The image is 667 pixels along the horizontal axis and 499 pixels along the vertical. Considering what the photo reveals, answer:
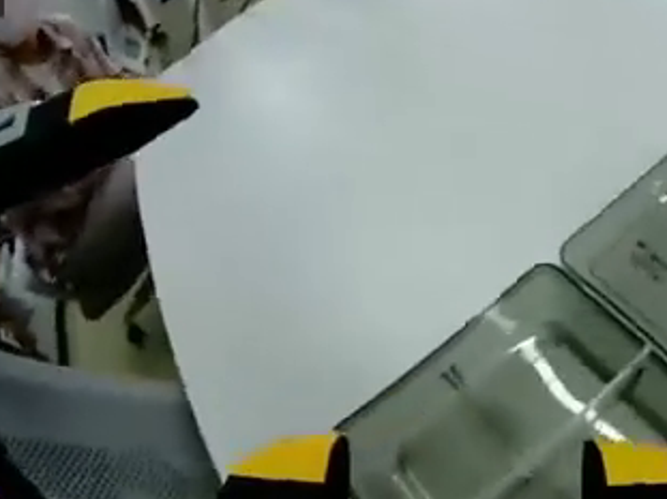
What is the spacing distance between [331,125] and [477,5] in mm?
183

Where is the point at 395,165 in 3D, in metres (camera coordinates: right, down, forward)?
(0.039, -0.054, 0.286)

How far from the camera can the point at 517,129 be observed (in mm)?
257

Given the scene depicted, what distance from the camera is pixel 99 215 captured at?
2.817ft

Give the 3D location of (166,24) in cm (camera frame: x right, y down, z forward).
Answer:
(-93.9, -110.9, 203.5)

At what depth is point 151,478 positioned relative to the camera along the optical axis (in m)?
0.221

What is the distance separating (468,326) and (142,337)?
1.620 m

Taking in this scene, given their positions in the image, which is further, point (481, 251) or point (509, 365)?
point (481, 251)

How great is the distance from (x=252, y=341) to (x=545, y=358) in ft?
0.540

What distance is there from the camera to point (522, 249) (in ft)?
0.702

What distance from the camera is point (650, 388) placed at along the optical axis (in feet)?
0.452

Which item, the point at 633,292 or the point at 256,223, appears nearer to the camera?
the point at 633,292

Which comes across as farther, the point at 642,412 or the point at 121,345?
the point at 121,345

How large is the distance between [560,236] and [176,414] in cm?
24.8

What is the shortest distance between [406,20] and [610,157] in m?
0.261

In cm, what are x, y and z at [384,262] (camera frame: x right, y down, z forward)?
(2.8, 0.7, 24.9)

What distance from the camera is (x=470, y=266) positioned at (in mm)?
223

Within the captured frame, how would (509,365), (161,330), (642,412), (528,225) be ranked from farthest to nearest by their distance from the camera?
(161,330) > (528,225) > (509,365) > (642,412)

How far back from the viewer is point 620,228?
0.536 ft

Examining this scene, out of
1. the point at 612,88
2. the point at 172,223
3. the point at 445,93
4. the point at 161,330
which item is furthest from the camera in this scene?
the point at 161,330

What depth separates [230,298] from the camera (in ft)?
0.956

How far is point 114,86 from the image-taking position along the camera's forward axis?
14.6cm

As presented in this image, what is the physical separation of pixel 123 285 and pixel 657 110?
1.094m
